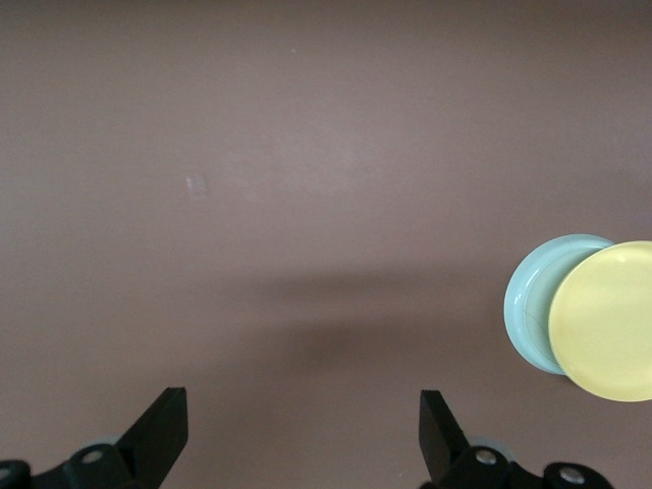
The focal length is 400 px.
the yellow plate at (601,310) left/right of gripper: right
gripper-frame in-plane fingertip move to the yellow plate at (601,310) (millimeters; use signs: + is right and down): (293, 23)
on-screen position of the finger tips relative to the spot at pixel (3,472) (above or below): above
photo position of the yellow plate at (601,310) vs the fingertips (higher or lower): higher
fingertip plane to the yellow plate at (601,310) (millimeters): 241
